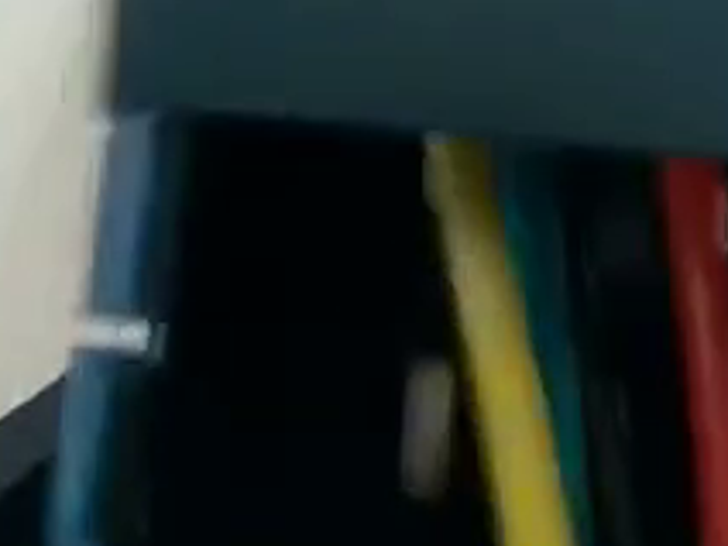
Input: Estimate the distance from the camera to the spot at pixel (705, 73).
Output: about 7.4 cm
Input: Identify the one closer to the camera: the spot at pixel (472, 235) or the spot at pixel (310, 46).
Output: the spot at pixel (310, 46)
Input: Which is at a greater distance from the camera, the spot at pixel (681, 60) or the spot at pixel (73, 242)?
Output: the spot at pixel (73, 242)
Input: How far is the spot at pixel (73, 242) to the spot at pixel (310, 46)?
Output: about 6.6 cm
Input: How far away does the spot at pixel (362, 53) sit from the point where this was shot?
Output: about 7.1 cm
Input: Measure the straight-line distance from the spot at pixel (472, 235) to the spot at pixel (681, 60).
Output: about 2.4 cm
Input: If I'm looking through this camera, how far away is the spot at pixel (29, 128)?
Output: about 12.7 cm
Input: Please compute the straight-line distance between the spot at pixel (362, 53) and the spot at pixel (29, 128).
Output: about 6.8 cm
